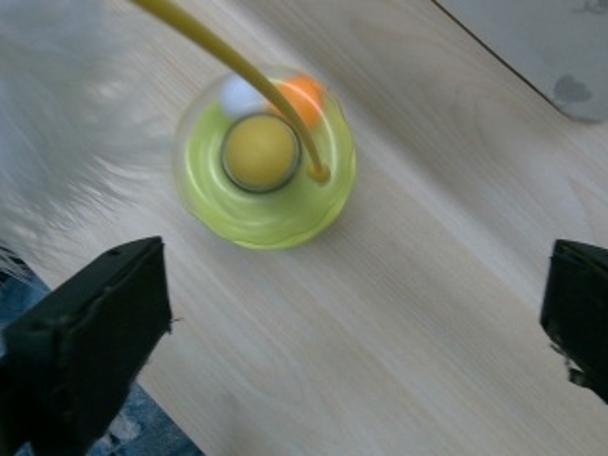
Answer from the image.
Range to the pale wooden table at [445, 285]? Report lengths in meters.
0.231
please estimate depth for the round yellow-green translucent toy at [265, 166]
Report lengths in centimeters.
18.7
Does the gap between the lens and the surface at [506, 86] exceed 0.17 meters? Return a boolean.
true
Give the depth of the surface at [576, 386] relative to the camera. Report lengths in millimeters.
221
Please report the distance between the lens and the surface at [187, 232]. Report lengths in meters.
0.245
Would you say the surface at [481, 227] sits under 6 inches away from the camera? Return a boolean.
false
